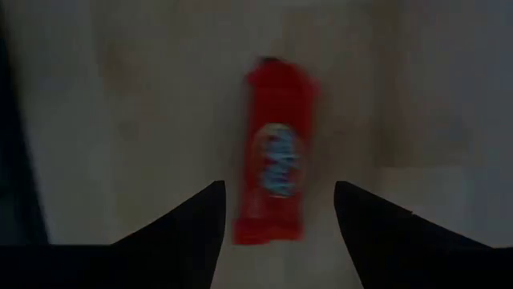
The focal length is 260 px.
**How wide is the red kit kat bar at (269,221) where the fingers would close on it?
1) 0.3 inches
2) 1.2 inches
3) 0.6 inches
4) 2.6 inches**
2) 1.2 inches

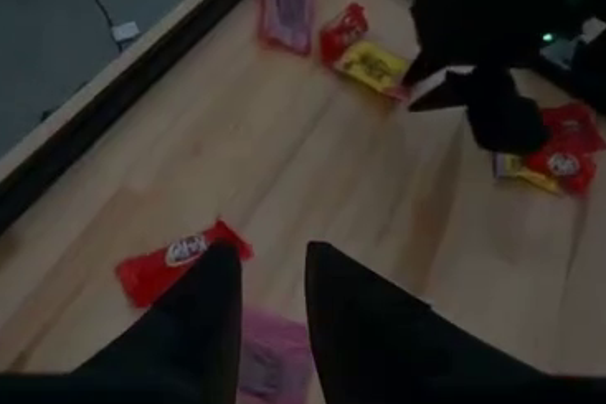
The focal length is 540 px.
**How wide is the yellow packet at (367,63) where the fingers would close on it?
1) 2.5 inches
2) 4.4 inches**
1) 2.5 inches

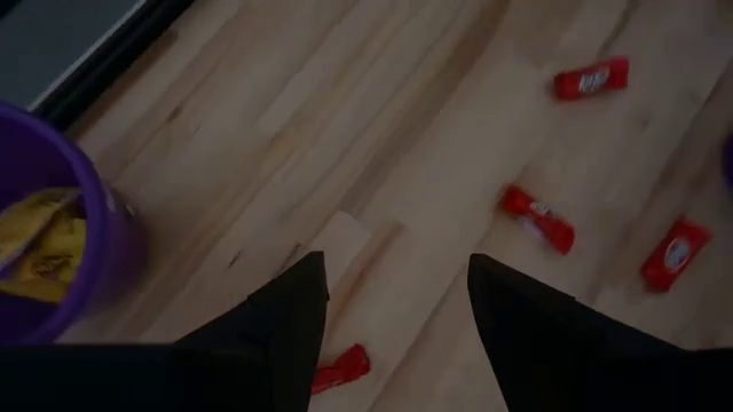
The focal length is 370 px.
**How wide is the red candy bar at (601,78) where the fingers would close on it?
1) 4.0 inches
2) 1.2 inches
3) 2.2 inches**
2) 1.2 inches

